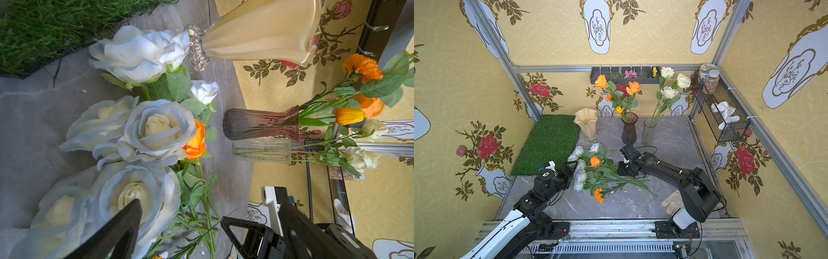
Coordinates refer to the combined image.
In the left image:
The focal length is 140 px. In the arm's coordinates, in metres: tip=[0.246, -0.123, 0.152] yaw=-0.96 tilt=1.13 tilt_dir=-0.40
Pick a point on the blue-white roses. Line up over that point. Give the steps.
Blue-white roses: at (157, 132)
Where the gripper would land: (140, 187)
Gap right in the picture ≈ 0.020 m
Gap up in the picture ≈ 0.047 m
Picture right, in the arm's axes = (cos(yaw), sin(yaw)) = (cos(-0.96), sin(-0.96)) = (0.574, -0.819)
Picture up, in the arm's axes = (-sin(yaw), cos(yaw)) = (0.819, 0.574)
Move = gap right × picture right + gap up × picture up = 0.020 × (0.574, -0.819) + 0.047 × (0.819, 0.574) = (0.050, 0.011) m
Target = tip + move = (0.246, -0.123) + (0.050, 0.011) = (0.296, -0.112) m
Distance to move = √(0.050² + 0.011²) = 0.051 m
Lined up to begin with (within 0.02 m)? 0.051 ≥ 0.02, so no
